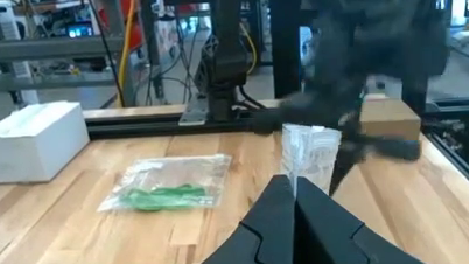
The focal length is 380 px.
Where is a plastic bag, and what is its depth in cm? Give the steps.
Location: (173, 182)
Edge pixels: (115, 187), (224, 180)
Apparent size = √((224 - 115)² + (187 - 180)²) = 109 px
Actual size ≈ 16.2 cm
Distance from the camera = focal length · actual size / apparent size = 380 · 16.2 / 109 = 56.5 cm
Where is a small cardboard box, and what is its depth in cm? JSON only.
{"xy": [33, 143], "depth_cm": 56.3}
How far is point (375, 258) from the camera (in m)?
0.061
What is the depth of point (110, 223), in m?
0.481
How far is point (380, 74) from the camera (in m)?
0.350
